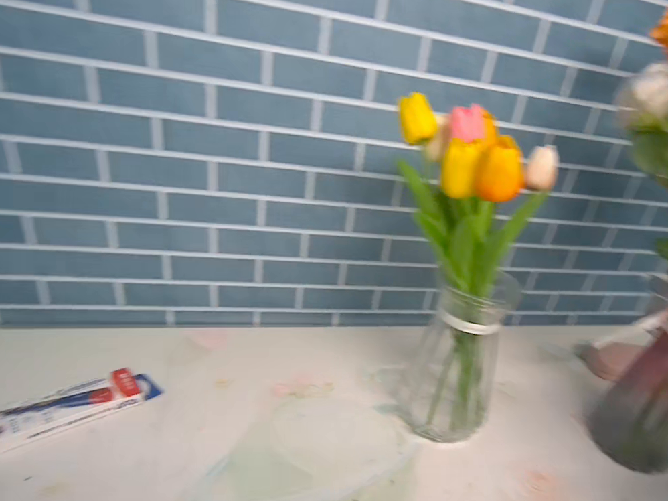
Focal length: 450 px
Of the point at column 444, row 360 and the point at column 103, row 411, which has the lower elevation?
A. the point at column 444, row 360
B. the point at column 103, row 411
B
